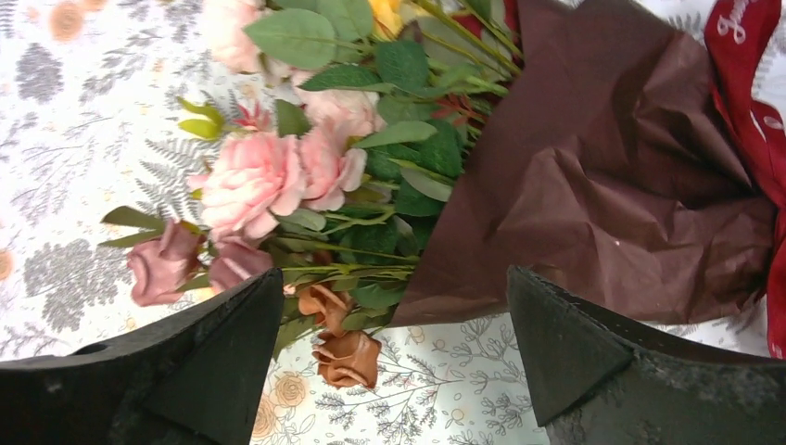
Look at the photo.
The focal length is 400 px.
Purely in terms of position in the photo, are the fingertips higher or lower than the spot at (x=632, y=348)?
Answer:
higher
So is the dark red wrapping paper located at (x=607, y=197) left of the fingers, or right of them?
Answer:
right
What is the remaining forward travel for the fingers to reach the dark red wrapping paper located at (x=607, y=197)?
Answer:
6.7 cm
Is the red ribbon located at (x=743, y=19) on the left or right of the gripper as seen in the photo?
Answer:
right
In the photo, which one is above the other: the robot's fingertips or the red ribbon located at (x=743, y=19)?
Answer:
the red ribbon located at (x=743, y=19)
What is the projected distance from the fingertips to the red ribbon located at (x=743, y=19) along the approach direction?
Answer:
13.8 cm
